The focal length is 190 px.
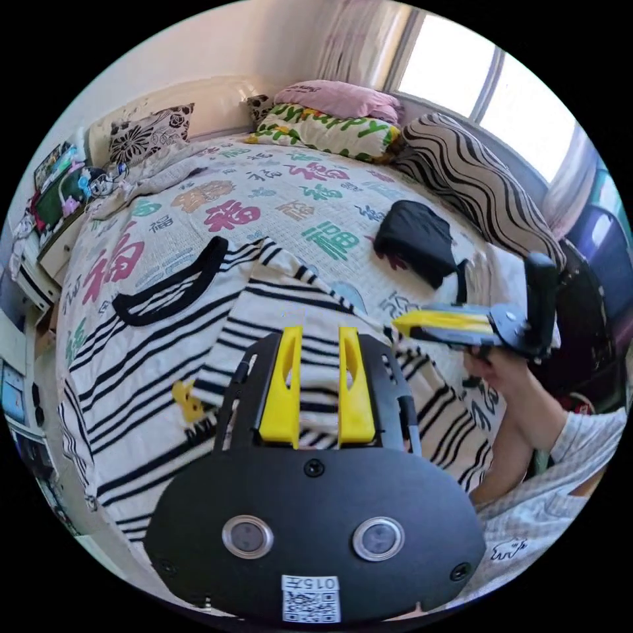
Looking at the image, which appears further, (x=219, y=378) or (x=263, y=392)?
(x=219, y=378)

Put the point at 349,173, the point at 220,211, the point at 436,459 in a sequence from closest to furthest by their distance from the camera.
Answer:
the point at 436,459
the point at 220,211
the point at 349,173

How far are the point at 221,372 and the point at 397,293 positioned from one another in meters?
0.33

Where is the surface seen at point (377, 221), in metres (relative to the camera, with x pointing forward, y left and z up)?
(0.446, -0.158, 0.274)

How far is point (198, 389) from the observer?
0.19 metres

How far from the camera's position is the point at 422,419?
9.22 inches

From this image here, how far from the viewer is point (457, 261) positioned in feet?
1.49

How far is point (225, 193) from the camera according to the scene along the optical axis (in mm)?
434

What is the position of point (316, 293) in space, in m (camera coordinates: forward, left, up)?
(0.302, 0.005, 0.049)

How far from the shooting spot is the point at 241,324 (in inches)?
10.20

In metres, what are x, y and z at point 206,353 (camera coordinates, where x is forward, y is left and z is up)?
(0.230, 0.159, -0.043)

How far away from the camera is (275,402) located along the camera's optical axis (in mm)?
72

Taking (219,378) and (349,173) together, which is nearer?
(219,378)

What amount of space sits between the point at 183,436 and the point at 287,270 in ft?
0.98

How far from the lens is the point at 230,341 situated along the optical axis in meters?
0.24

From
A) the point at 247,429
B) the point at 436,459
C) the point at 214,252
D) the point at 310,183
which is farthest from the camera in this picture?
the point at 310,183

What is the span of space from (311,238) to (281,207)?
15.2cm

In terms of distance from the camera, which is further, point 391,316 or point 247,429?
point 391,316

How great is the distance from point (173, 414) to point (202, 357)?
9.0cm

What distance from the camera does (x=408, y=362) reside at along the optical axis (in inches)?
10.68

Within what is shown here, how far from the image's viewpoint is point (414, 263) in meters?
0.37

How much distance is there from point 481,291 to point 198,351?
1.721ft

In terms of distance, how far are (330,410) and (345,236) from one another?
354 mm
